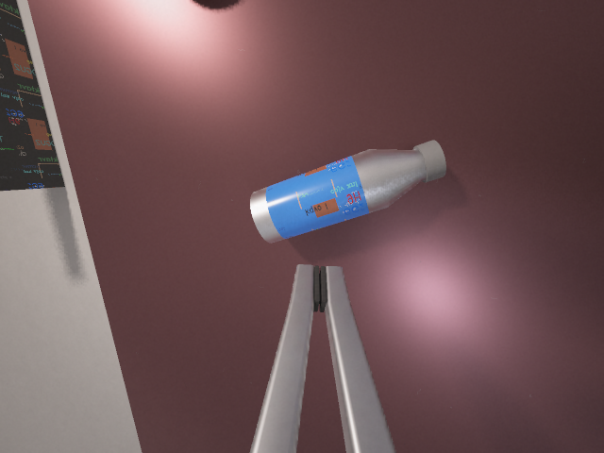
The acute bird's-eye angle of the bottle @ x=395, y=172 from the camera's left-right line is 20°.
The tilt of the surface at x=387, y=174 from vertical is 67°.
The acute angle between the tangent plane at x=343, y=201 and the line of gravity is 76°.
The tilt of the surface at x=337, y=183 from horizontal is 20°.
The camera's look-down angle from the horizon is 73°.
